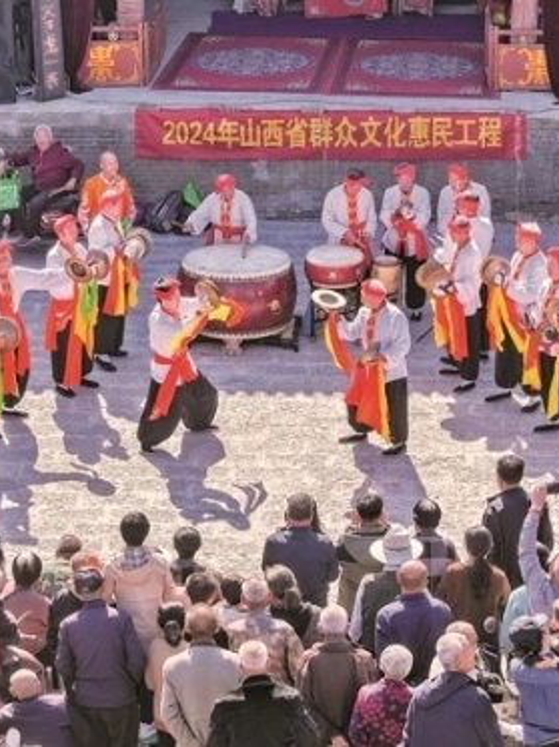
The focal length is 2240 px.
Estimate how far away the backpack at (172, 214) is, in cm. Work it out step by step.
Edges: (171, 190), (171, 233)
True size: about 38.0 cm
Size in the image = 233 - 190 = 43 px
Distance from the camera = focal length * true size / size in the image = 2240 * 38.0 / 43 = 1979.5 cm
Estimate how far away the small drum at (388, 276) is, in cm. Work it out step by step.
Edges: (392, 255), (392, 301)
True size: about 34.8 cm
Size in the image = 301 - 255 = 46 px
Distance from the camera = focal length * true size / size in the image = 2240 * 34.8 / 46 = 1694.6 cm
